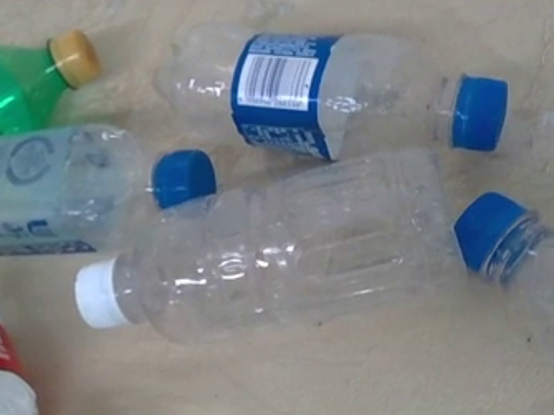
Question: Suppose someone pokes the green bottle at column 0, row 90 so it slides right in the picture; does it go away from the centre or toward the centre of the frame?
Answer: Toward the centre

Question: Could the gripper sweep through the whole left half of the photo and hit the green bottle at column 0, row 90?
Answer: Yes

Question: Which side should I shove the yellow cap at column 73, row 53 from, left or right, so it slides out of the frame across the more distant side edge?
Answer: Left

